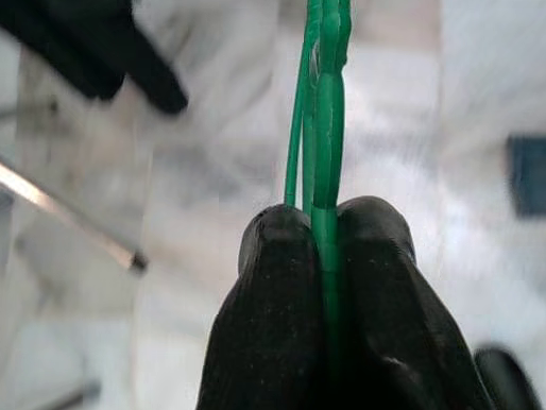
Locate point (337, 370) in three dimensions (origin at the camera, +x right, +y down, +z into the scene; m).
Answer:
(0.010, 0.026, 0.067)

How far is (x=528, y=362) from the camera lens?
1.921 feet

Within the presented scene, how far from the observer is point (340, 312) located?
0.069 meters

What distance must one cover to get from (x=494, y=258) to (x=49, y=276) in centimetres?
80.9

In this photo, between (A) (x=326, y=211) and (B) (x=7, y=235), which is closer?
(A) (x=326, y=211)

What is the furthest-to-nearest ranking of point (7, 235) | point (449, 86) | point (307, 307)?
point (7, 235), point (449, 86), point (307, 307)

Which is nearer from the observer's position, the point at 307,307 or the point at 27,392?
the point at 307,307

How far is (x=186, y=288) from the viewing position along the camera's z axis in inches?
30.85

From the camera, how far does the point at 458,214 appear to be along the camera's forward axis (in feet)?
2.122

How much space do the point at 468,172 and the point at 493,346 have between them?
0.258 m

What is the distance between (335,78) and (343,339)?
4.3 cm

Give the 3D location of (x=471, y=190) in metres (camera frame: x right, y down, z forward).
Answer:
(0.304, -0.022, 0.647)

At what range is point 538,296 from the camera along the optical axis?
59.7 cm

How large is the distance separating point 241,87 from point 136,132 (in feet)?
0.774

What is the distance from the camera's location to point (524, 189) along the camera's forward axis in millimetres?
626

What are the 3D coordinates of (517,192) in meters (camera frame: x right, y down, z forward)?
(0.367, -0.019, 0.628)

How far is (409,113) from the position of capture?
0.697m

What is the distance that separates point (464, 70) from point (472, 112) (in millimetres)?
74

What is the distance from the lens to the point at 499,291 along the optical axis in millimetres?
611

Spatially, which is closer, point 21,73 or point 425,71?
point 425,71

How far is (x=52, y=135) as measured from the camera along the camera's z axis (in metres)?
0.927

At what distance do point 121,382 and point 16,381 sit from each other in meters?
0.226

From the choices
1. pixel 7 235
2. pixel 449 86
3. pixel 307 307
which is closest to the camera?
pixel 307 307
